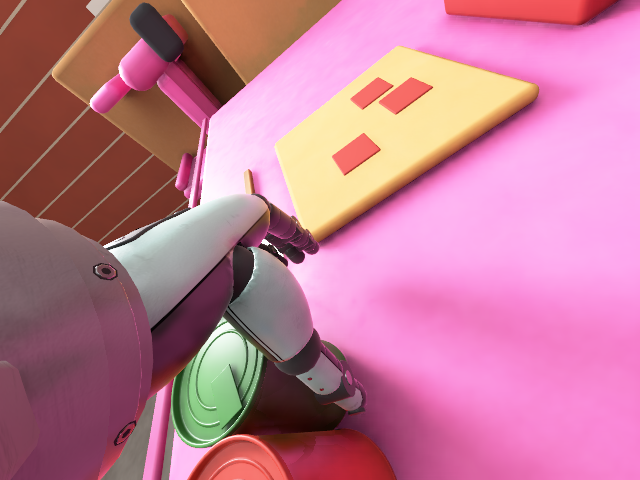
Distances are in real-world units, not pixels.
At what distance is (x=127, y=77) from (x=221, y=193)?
0.81 metres

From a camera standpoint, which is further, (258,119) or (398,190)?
(258,119)

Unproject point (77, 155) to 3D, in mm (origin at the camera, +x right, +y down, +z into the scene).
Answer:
(-1810, -631, 1848)

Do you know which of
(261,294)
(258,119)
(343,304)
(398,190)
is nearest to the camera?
(261,294)

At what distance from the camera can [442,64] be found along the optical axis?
0.30 metres

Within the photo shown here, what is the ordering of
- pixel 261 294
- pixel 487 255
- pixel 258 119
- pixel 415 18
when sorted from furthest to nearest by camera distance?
pixel 258 119, pixel 415 18, pixel 487 255, pixel 261 294

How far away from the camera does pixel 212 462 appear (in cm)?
10.9

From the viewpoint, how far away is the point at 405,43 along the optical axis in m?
0.41

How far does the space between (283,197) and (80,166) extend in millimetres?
2406

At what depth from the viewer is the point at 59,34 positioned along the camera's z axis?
142.4 cm

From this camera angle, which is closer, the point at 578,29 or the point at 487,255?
the point at 487,255

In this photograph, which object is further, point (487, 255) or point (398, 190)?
point (398, 190)

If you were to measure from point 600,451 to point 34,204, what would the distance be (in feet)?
10.17

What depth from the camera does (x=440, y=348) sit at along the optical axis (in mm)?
169

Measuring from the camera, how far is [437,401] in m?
0.15

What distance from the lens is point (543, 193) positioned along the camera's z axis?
0.18 metres

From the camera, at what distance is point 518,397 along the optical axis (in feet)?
0.45

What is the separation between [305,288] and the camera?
0.844ft

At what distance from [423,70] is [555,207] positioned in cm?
24.1

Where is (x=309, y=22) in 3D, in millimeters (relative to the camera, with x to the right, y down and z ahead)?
(-39, -813, 926)

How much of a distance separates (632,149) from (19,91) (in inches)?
103.71

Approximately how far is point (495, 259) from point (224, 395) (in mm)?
193

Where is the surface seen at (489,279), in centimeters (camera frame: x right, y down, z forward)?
(11.9, 2.8, 17.4)
